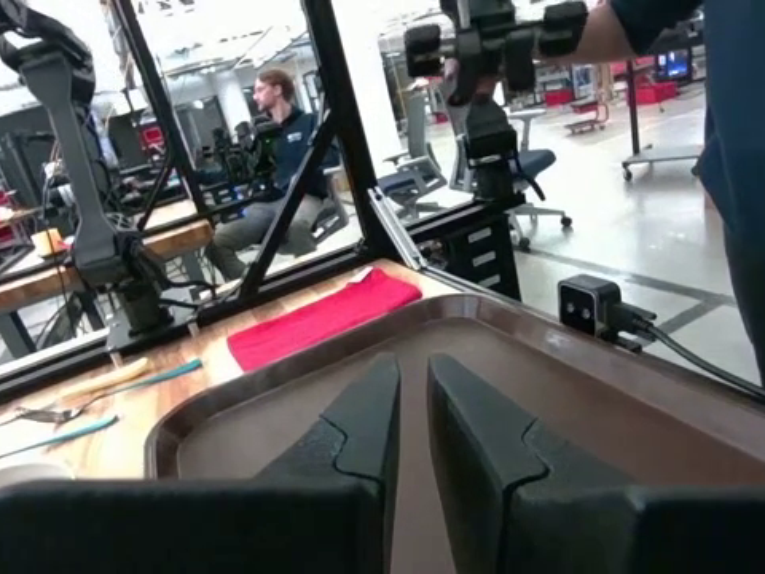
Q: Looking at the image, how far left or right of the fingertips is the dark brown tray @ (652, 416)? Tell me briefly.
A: Roughly 177 millimetres right for the dark brown tray.
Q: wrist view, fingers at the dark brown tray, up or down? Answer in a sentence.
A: I'd say down.
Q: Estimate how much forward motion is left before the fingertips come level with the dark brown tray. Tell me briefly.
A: The dark brown tray: 197 millimetres.
